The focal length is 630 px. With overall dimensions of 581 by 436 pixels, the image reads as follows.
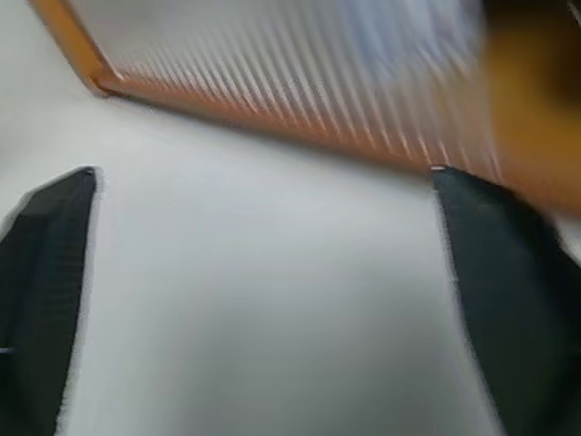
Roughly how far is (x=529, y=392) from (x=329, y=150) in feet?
0.56

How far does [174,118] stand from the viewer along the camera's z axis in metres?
0.31

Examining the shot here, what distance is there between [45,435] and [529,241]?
6.5 cm

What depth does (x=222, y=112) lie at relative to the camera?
283mm

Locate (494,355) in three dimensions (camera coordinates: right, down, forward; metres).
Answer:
(0.027, 0.018, 0.091)

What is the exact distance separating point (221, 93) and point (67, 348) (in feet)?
0.65

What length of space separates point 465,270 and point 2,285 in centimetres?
6.7

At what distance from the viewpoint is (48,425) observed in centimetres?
7.8

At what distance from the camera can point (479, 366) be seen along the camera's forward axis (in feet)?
0.32

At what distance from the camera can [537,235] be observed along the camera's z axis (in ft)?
0.28

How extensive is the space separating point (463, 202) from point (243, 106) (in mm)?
176

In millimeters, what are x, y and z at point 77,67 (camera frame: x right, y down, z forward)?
(-116, -82, 328)

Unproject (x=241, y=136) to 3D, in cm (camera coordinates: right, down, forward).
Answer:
(-2.1, -3.6, 27.3)

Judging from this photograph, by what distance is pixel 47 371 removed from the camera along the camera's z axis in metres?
0.08

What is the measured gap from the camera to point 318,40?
0.21 metres

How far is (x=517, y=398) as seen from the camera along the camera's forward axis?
85mm

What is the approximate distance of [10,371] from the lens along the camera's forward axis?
6.7 centimetres
